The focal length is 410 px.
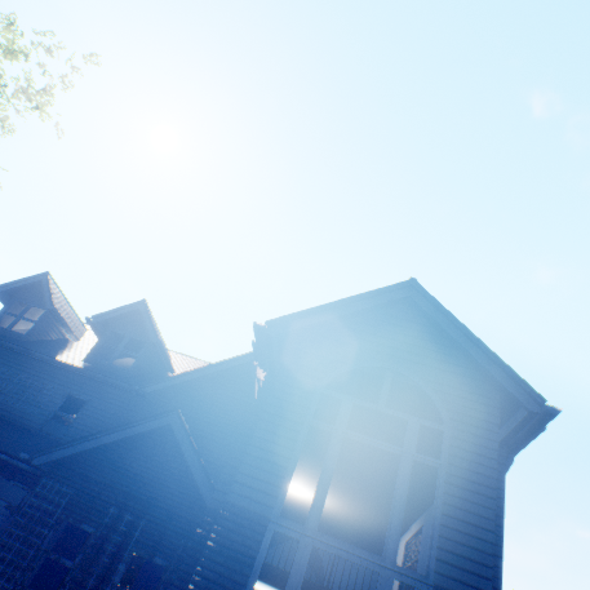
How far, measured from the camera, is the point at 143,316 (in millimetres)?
16527

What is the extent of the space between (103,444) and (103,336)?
23.2 ft

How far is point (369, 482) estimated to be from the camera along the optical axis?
42.4 ft

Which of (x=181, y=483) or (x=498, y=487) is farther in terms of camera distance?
(x=181, y=483)

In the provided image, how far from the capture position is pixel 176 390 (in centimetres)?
1472

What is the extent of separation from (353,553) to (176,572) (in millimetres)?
5149

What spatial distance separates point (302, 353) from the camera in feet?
28.0

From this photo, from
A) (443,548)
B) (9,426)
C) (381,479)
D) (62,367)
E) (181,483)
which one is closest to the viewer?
(443,548)

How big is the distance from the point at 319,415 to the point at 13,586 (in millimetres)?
7844

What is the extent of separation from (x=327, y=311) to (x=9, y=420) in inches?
494

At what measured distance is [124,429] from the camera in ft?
34.9

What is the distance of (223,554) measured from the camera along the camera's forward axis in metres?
6.16

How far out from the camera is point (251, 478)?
6892 millimetres

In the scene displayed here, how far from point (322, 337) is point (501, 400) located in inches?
144

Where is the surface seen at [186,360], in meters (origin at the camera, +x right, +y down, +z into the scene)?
(-5.44, 3.38, 20.48)

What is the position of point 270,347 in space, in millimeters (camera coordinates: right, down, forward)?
(-513, 1137, 8556)

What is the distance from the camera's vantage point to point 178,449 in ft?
35.5

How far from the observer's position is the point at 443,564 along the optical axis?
6.09 m

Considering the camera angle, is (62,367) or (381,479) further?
(62,367)

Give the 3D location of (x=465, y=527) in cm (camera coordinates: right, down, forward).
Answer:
(266, 365, 641)

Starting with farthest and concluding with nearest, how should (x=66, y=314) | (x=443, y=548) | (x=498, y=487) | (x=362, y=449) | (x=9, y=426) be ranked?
(x=66, y=314) → (x=9, y=426) → (x=362, y=449) → (x=498, y=487) → (x=443, y=548)

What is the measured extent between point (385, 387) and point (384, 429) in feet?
8.00
